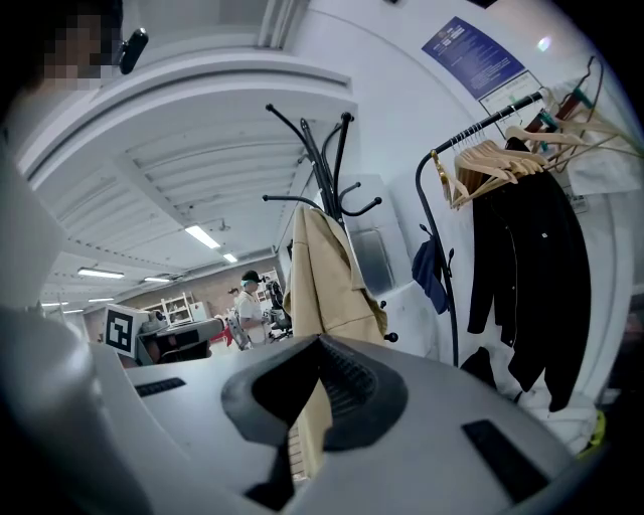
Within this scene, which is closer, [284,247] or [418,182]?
[418,182]

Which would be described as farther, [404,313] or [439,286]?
[404,313]

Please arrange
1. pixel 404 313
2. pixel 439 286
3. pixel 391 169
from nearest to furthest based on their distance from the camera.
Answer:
pixel 439 286 → pixel 404 313 → pixel 391 169

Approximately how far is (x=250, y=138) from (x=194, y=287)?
4.987m

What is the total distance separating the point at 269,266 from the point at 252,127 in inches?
163.85

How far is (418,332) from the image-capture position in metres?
0.733

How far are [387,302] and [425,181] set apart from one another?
0.678 meters

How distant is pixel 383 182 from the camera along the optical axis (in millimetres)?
930

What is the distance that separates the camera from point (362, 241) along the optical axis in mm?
727

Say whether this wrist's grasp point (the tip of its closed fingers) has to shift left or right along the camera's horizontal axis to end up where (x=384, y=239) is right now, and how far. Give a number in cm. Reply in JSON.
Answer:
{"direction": "right", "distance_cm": 34.3}

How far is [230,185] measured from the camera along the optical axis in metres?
1.753

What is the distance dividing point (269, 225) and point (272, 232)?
0.517 m

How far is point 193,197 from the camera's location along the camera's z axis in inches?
63.74

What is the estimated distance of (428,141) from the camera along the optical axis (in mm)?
578

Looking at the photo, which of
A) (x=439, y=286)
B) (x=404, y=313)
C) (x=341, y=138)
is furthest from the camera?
(x=404, y=313)

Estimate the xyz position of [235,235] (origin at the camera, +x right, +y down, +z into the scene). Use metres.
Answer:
(-2.059, -0.541, 3.341)

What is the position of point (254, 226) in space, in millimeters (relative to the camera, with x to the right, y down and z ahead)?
(-1558, -726, 3283)

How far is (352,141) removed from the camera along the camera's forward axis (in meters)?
1.060

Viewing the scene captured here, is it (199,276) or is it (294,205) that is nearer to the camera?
(294,205)

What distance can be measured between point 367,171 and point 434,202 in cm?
56.1

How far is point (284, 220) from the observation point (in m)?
3.335

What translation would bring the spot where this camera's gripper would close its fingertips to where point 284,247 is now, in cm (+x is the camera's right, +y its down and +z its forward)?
(-110.5, -36.2, 429.5)

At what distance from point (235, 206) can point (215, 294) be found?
135.49 inches

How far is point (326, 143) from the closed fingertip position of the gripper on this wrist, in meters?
0.535

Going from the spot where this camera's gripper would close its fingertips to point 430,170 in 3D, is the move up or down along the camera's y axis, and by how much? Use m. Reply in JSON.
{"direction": "up", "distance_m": 0.519}

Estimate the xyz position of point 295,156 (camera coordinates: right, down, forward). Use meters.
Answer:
(-0.328, -1.260, 1.656)

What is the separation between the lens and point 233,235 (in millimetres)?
3301
